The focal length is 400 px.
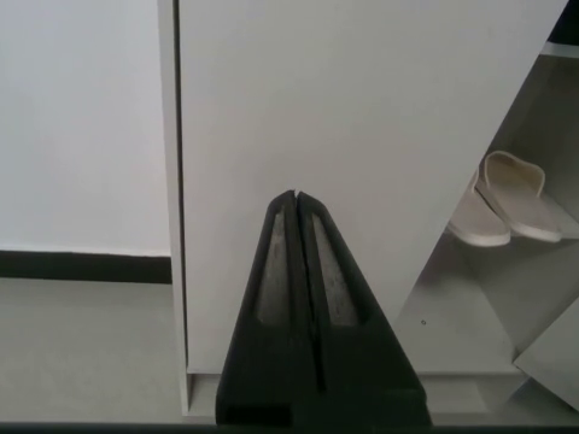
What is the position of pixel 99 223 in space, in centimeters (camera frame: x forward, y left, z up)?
(41.4, 20.7, -0.7)

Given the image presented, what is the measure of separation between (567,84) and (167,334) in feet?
1.46

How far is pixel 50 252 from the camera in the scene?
427 millimetres

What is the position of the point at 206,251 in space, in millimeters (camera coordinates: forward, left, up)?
(200, 43, -18)

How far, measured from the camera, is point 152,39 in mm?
311

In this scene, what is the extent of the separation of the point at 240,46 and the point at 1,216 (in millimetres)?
391

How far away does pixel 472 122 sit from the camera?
0.570 ft

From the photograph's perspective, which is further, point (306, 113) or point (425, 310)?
point (425, 310)

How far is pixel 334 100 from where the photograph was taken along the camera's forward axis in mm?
156

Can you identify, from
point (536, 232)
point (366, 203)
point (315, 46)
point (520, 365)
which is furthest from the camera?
point (520, 365)

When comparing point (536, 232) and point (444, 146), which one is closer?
point (444, 146)

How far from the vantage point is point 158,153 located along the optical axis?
0.37 m

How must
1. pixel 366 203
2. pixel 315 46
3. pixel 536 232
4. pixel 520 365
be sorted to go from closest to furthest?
pixel 315 46 → pixel 366 203 → pixel 536 232 → pixel 520 365

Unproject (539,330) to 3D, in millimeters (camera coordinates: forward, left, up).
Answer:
(351, -216, -99)

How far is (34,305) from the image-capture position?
1.381 ft

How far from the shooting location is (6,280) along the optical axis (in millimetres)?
439

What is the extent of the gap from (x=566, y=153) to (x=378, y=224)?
234 millimetres

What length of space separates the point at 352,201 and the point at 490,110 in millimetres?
69

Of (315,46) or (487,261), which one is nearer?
(315,46)

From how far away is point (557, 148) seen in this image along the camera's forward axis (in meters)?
0.35

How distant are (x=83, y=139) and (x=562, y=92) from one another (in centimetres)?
42.4

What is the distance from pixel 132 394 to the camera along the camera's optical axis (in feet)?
1.22

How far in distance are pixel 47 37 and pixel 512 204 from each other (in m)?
0.38
